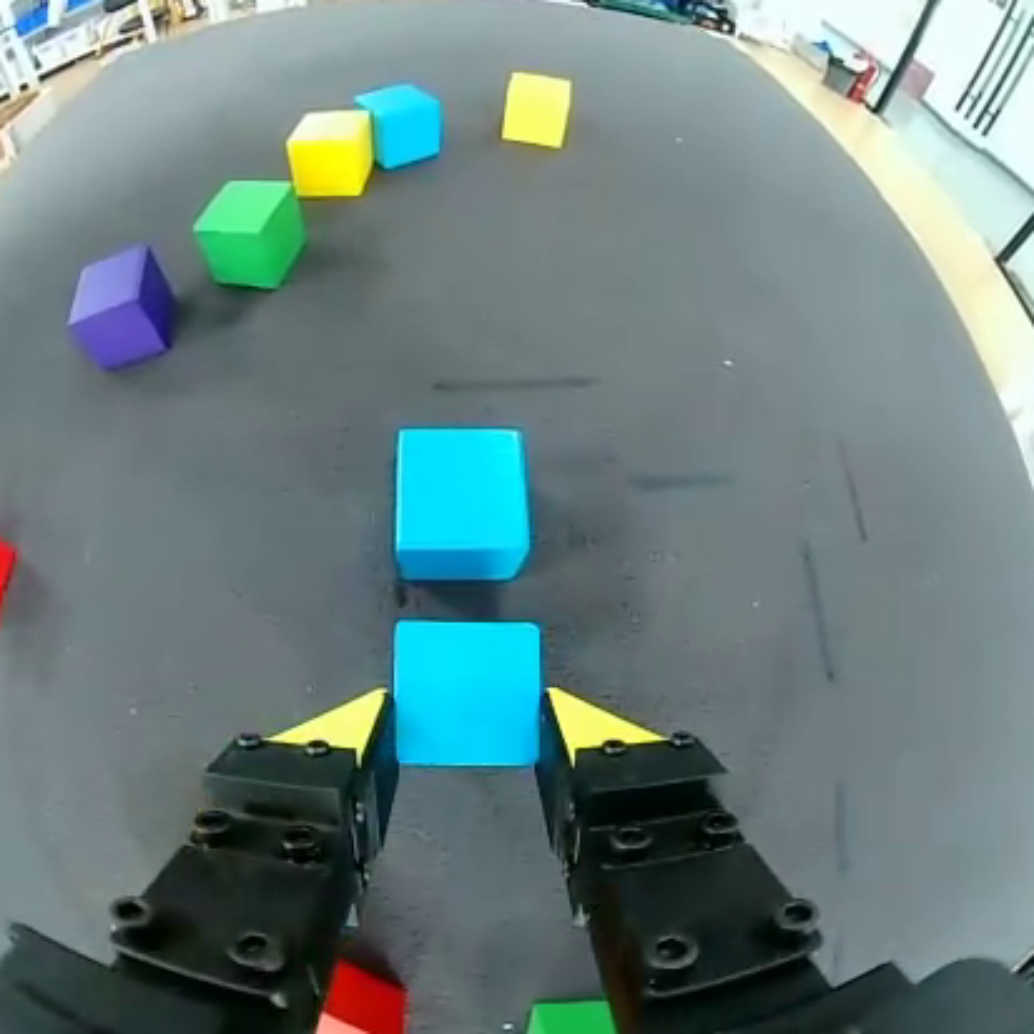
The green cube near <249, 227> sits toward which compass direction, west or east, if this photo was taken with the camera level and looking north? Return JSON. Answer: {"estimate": "west"}
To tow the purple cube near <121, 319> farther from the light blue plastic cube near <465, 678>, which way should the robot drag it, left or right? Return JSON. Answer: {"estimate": "left"}
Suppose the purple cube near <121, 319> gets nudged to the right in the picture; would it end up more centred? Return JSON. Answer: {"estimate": "yes"}
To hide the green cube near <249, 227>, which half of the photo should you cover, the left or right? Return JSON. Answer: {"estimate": "left"}
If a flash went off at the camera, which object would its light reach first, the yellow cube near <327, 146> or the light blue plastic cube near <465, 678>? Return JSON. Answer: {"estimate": "the light blue plastic cube"}
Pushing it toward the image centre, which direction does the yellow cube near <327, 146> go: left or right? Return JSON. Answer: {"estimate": "right"}
